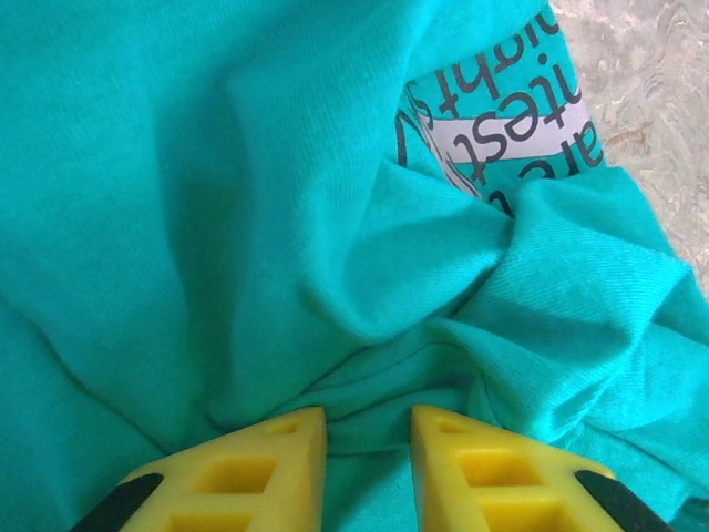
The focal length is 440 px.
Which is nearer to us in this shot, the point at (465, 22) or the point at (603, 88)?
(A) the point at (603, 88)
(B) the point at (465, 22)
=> B
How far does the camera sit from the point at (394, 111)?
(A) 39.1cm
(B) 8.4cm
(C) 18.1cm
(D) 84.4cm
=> B
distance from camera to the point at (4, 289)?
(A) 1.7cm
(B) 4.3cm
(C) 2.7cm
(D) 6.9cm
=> D
